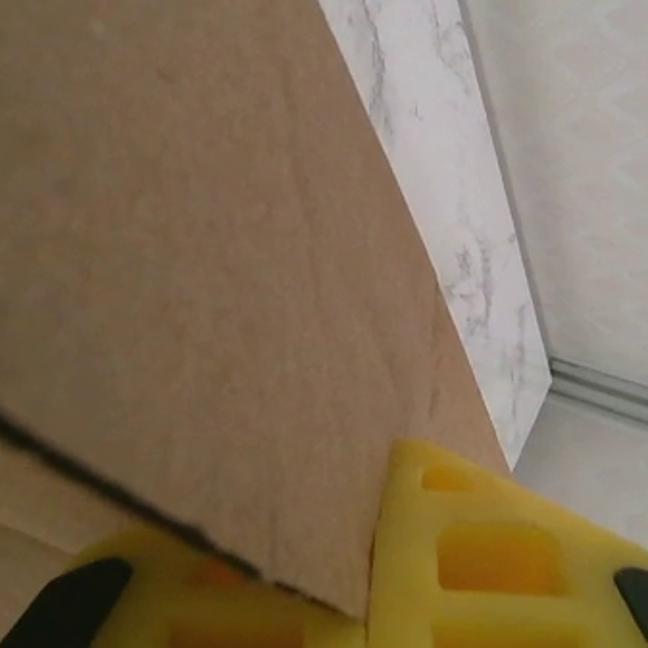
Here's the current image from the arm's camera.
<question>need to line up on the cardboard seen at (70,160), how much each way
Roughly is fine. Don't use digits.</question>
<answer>One inch to the left / two inches up</answer>
